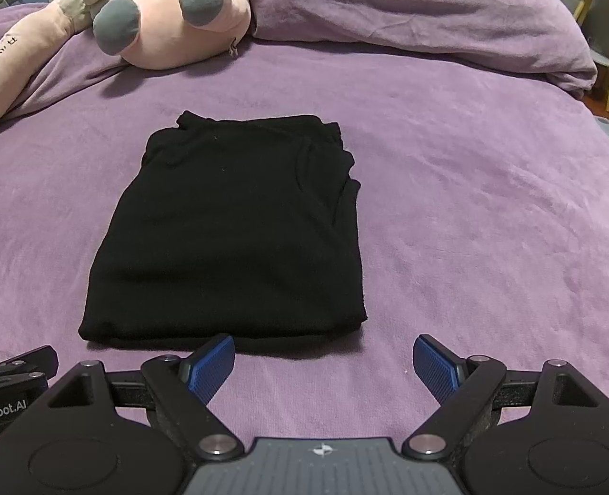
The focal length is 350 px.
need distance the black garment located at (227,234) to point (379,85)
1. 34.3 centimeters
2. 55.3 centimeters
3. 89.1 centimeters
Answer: 1.
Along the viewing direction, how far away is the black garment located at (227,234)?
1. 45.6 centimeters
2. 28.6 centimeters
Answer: 2.
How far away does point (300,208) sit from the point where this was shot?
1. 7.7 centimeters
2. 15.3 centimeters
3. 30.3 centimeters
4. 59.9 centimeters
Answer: 3.
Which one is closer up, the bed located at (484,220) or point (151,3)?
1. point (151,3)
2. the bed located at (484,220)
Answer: 2.
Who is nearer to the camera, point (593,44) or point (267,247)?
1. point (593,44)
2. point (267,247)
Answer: 2.
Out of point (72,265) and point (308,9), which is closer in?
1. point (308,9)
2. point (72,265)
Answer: 2.
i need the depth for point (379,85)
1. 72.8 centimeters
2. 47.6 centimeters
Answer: 2.
